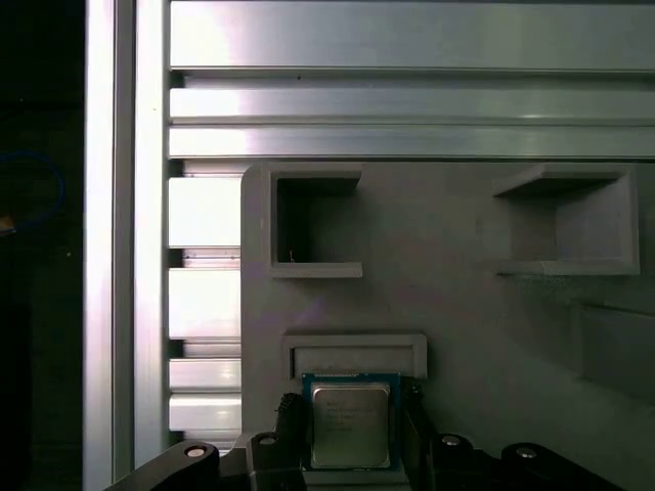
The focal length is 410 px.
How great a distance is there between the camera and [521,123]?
0.182m

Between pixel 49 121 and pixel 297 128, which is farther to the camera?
pixel 49 121

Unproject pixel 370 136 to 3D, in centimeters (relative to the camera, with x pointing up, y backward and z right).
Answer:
(5.1, -18.1, 2.0)

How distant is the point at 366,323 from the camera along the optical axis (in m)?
0.172

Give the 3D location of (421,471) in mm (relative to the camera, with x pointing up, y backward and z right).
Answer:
(-64, -118, 28)

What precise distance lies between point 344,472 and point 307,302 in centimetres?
7.0

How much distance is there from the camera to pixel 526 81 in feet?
0.602

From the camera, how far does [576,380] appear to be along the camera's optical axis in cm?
17.3

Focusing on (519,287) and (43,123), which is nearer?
(519,287)

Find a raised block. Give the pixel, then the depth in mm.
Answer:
[355, 354], 163 mm

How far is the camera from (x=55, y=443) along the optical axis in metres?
1.007

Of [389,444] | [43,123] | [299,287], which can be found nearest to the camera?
[389,444]

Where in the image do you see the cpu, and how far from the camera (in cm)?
(350,423), 14.9 cm

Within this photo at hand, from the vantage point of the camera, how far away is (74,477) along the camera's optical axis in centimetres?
100.9

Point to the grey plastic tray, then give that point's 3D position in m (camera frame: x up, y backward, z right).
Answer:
(461, 308), at (-0.024, -0.173, 0.058)

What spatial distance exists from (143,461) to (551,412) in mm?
179

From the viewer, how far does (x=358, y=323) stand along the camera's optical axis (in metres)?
0.172

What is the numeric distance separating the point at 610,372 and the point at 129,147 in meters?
0.221

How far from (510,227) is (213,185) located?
0.130 metres

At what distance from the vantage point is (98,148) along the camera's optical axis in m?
0.177
